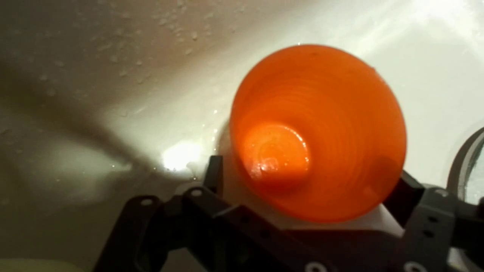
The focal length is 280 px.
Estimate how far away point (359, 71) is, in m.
0.13
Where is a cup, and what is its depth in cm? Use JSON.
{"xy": [325, 113], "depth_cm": 16.3}
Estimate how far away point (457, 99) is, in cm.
22.5
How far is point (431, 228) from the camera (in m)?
0.09
